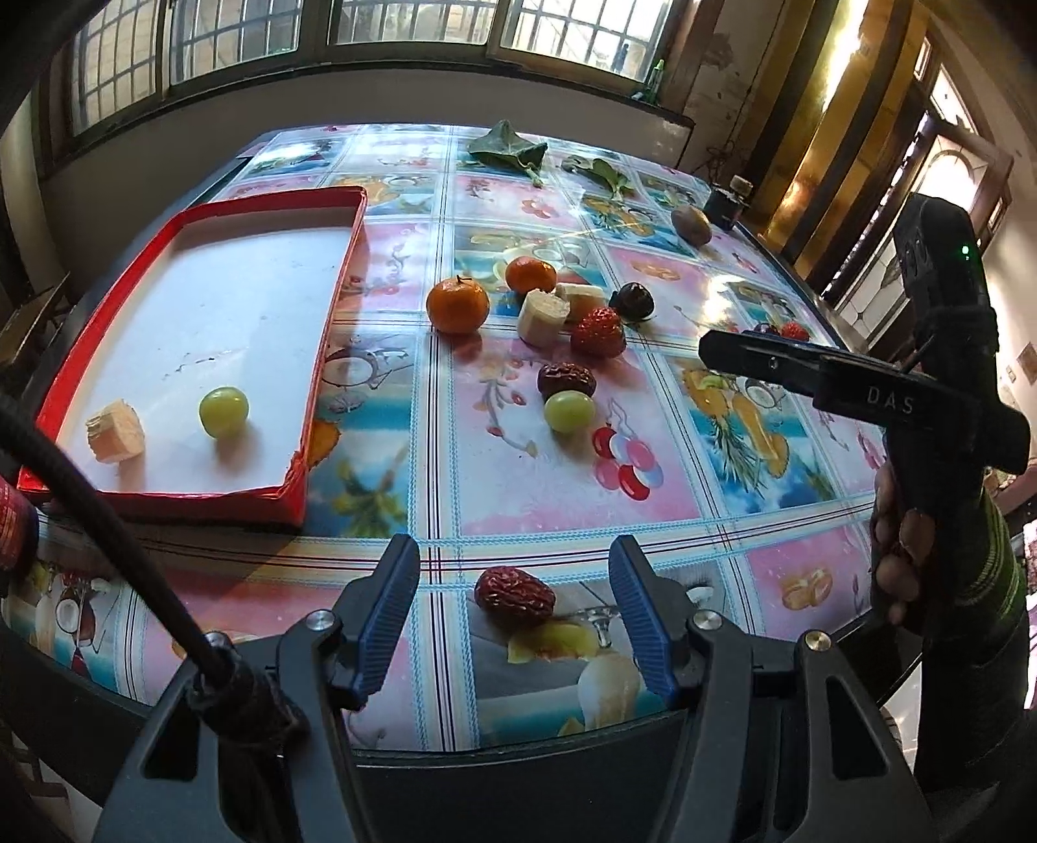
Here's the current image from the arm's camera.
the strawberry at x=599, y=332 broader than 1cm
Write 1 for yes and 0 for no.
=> 1
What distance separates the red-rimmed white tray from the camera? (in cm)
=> From the viewpoint of this photo, the red-rimmed white tray is 21.0cm away.
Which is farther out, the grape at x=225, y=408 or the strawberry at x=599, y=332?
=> Between the grape at x=225, y=408 and the strawberry at x=599, y=332, the one lying at greater depth is the strawberry.
